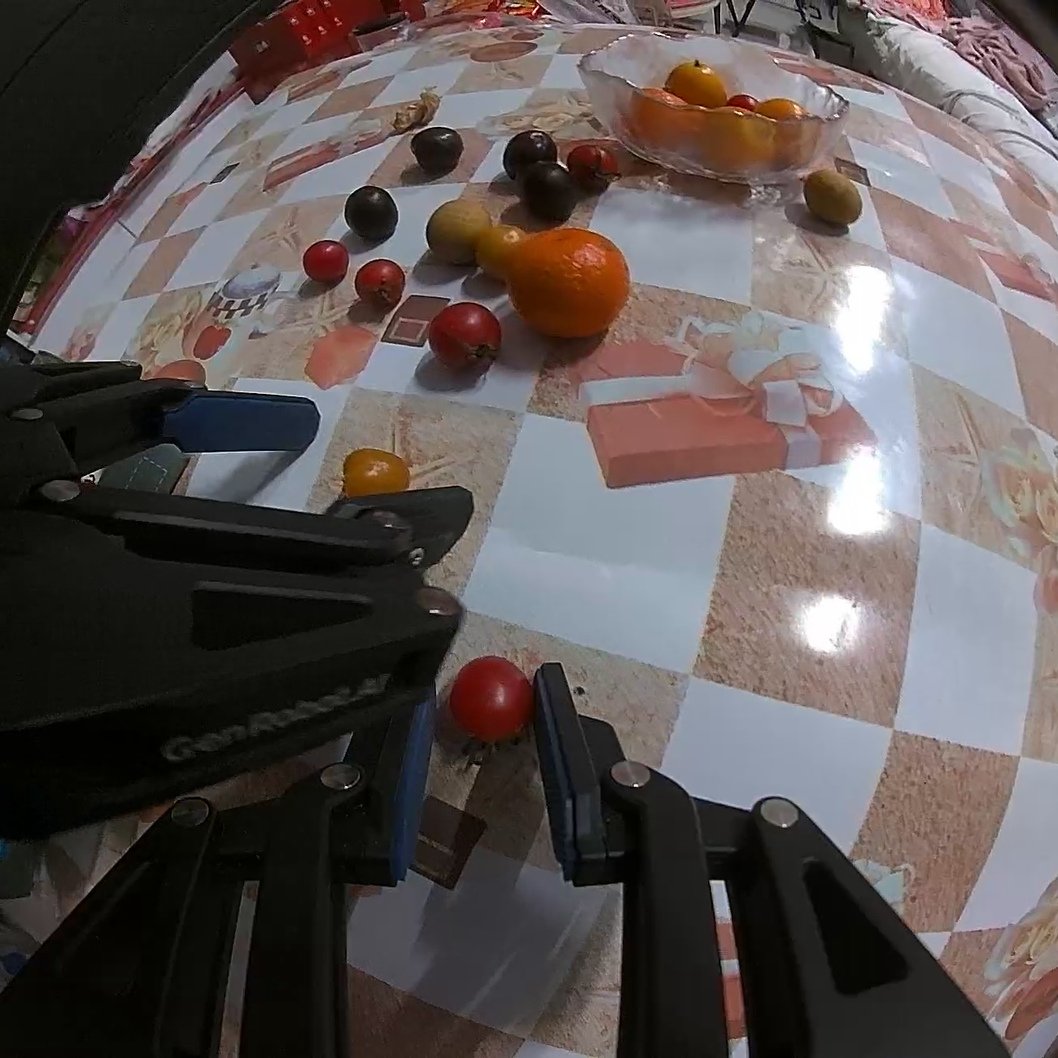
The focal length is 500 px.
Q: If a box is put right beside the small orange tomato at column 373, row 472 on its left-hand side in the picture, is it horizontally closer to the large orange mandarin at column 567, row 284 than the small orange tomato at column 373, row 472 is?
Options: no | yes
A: no
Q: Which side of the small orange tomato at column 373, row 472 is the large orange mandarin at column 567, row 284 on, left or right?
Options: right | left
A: right
